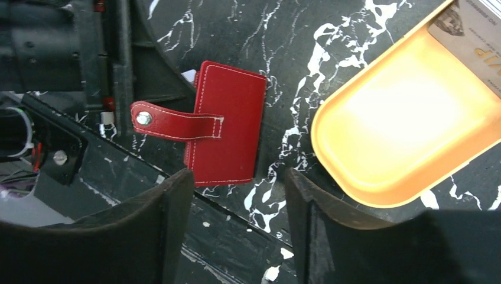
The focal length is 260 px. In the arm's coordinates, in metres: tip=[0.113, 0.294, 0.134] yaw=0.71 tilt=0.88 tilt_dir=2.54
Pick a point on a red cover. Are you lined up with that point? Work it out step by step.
Red cover: pixel (218, 129)
Going straight down, the gripper lands at: (276, 158)
Offset right in the image ≈ -0.040 m
Offset up in the image ≈ 0.029 m
Image right, in the arm's axes = (cos(yaw), sin(yaw)) = (cos(0.71), sin(0.71)) = (0.758, 0.652)
Image up, in the arm's axes = (-sin(yaw), cos(yaw)) = (-0.652, 0.758)
Move = offset right * image right + offset up * image up = -0.040 * (0.758, 0.652) + 0.029 * (-0.652, 0.758) = (-0.049, -0.004) m
New position = tip + move = (0.113, 0.294) + (-0.049, -0.004) = (0.064, 0.290) m
Length of the move = sqrt((-0.049)^2 + (-0.004)^2) = 0.049 m
Lined up (within 0.02 m)? 0.049 >= 0.02, so no
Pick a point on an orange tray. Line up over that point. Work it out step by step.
Orange tray: pixel (407, 122)
Going straight down, the gripper lands at: (276, 158)
Offset right in the image ≈ 0.119 m
Offset up in the image ≈ 0.035 m
Image right, in the arm's axes = (cos(yaw), sin(yaw)) = (cos(0.71), sin(0.71)) = (0.758, 0.652)
Image up, in the arm's axes = (-sin(yaw), cos(yaw)) = (-0.652, 0.758)
Move = offset right * image right + offset up * image up = 0.119 * (0.758, 0.652) + 0.035 * (-0.652, 0.758) = (0.067, 0.104) m
New position = tip + move = (0.113, 0.294) + (0.067, 0.104) = (0.180, 0.398) m
Length of the move = sqrt(0.067^2 + 0.104^2) = 0.124 m
Lined up before moving (within 0.02 m)? 0.124 >= 0.02, so no
